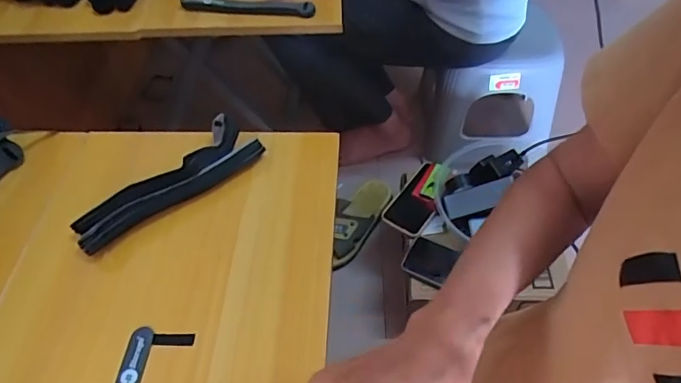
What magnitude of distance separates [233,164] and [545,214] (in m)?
0.322

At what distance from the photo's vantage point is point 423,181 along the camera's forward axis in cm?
87.5

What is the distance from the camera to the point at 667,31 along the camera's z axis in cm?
24.4

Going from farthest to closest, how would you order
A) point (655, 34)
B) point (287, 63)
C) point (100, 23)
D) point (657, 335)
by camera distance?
point (287, 63) > point (100, 23) > point (655, 34) > point (657, 335)

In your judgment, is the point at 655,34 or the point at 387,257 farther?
the point at 387,257

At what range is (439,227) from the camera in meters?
0.863

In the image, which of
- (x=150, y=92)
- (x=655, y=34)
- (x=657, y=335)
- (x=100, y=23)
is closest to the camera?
(x=657, y=335)

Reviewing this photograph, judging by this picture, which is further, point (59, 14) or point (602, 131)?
point (59, 14)

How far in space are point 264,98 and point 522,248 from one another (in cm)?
96.5

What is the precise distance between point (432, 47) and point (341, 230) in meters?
0.407

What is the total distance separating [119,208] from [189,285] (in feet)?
0.332

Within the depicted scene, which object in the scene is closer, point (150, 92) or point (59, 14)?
point (59, 14)

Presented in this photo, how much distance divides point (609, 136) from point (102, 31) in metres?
0.688

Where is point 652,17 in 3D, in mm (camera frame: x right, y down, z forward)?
(180, -100, 266)

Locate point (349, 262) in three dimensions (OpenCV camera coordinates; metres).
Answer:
(0.019, 0.146, 0.991)

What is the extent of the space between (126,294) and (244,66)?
73.8cm

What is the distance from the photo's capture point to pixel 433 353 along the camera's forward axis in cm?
24.5

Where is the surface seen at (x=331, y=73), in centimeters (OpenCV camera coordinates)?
(-1.9, -24.5, 99.4)

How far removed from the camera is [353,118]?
1.185 m

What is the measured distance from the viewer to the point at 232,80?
3.677 feet

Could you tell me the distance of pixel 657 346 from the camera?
207 mm

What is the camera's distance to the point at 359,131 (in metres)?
1.129

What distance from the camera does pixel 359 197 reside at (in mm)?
1060
